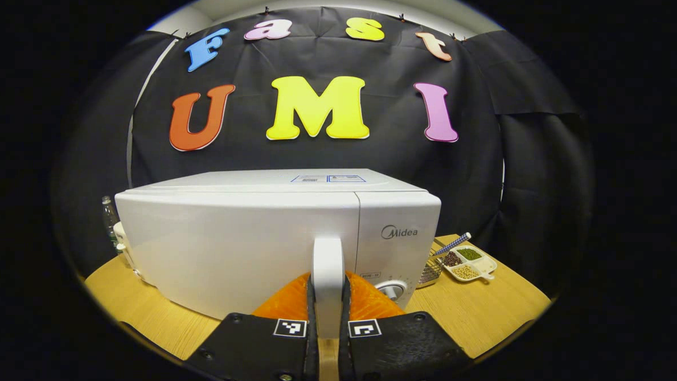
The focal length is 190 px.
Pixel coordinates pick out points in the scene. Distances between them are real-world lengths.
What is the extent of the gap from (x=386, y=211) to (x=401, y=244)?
0.036 metres

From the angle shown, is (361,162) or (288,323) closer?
(288,323)

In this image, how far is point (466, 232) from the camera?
0.606 meters

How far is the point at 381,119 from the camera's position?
591 mm

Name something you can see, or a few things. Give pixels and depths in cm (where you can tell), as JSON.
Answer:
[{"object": "small wire basket", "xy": [430, 271]}, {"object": "microwave oven", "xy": [242, 237], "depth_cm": 12.0}, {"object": "clear bottle", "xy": [109, 214]}, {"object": "control panel", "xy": [399, 243], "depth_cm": 13.1}, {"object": "round dial", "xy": [392, 289], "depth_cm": 13.8}, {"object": "wooden table", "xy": [481, 311]}]

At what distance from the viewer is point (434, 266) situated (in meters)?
0.294

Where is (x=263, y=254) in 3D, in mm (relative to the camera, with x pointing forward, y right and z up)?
(124, -57, -56)

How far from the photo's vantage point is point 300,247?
4.92 inches

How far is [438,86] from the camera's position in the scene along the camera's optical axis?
554 mm

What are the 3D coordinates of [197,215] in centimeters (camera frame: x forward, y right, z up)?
(11.3, -11.4, -2.2)

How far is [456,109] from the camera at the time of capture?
562 mm

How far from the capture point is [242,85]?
501 millimetres

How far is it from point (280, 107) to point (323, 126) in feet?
0.566

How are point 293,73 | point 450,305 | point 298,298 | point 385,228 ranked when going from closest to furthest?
point 298,298 → point 385,228 → point 450,305 → point 293,73

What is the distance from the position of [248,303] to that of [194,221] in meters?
0.109

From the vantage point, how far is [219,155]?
0.521 metres

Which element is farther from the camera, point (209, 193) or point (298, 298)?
point (209, 193)

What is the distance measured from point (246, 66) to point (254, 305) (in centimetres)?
82.1
